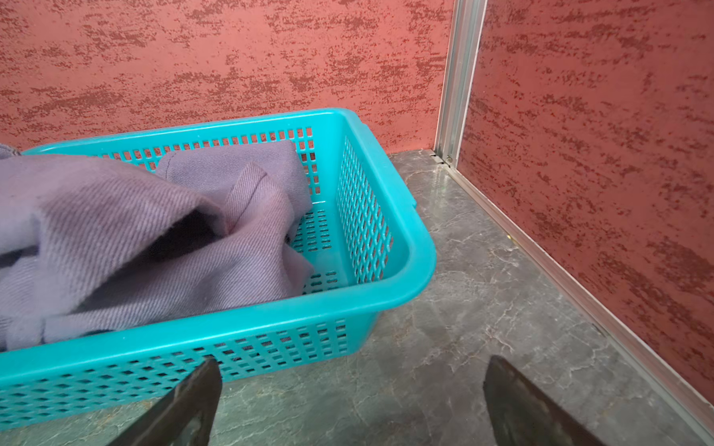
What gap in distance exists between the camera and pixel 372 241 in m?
0.200

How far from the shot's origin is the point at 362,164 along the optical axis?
8.92 inches

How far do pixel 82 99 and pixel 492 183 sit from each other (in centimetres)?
58.4

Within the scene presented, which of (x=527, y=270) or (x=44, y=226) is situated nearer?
(x=44, y=226)

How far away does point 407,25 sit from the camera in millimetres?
391

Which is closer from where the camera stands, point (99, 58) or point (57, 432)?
point (57, 432)

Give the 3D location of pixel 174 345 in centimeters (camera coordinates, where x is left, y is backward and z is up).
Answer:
(7.2, -10.5, -4.5)

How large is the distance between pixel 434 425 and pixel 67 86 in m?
0.531

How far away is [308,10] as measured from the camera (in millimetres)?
350

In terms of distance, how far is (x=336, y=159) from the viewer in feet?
1.059

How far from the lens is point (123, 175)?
0.099m

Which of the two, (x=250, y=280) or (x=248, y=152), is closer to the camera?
(x=250, y=280)

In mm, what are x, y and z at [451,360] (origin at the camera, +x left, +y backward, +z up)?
(-69, -201, -94)

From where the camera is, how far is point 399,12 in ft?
1.243

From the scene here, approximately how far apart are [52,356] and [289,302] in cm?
9.1

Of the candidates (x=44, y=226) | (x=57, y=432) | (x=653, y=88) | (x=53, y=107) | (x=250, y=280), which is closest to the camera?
(x=44, y=226)

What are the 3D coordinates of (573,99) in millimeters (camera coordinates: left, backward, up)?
(-220, -281, 118)

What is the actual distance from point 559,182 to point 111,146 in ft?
1.619

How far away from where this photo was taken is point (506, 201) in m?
0.399

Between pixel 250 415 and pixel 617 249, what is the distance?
1.132ft

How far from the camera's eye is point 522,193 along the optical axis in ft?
1.207

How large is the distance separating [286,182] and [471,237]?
204 mm

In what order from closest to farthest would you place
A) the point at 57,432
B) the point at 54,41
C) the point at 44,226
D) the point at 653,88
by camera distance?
the point at 44,226 → the point at 57,432 → the point at 653,88 → the point at 54,41
